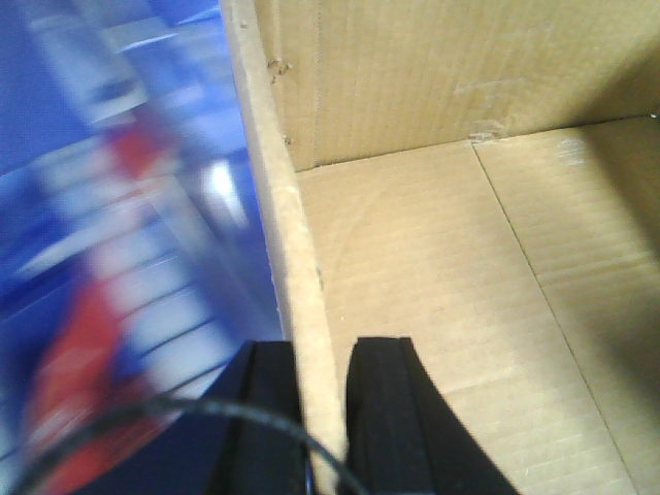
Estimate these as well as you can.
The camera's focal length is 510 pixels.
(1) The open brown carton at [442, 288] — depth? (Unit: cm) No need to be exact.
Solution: 31 centimeters
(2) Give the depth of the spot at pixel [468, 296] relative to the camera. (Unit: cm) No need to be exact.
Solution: 31 centimeters
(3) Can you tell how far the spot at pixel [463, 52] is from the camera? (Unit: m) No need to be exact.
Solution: 0.28 meters
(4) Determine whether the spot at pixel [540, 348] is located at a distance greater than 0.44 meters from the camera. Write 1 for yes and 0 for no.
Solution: 0
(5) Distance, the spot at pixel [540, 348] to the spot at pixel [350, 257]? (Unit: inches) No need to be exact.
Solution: 5 inches
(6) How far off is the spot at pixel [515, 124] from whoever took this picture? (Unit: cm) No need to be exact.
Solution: 36 centimeters
